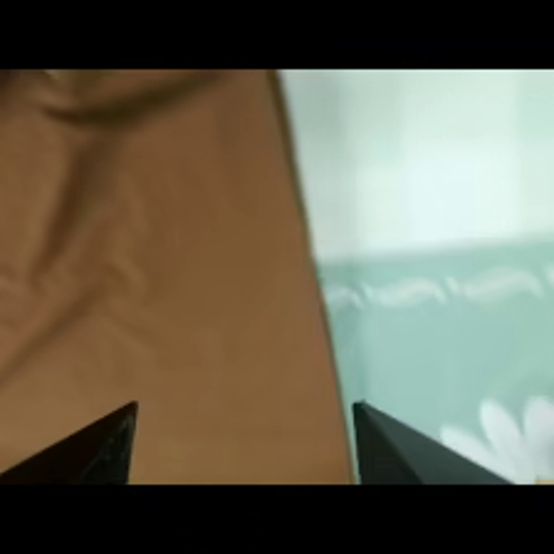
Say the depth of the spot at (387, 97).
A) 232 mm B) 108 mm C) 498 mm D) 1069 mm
A) 232 mm
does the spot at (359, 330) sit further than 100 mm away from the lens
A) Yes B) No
A) Yes
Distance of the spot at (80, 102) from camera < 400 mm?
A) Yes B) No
A) Yes
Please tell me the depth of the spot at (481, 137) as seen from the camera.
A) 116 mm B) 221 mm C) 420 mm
B) 221 mm
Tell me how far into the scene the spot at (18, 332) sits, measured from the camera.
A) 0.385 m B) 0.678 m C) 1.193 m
A) 0.385 m
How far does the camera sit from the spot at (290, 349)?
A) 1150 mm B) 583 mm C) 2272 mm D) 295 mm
D) 295 mm
